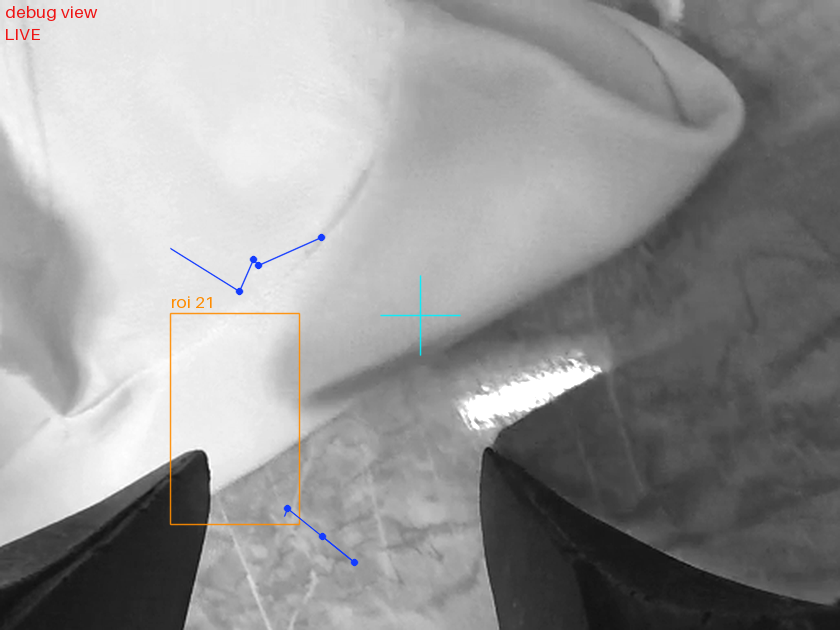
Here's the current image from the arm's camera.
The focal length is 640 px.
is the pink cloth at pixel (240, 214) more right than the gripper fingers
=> no
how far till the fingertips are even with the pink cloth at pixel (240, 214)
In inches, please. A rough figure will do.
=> approx. 2 inches
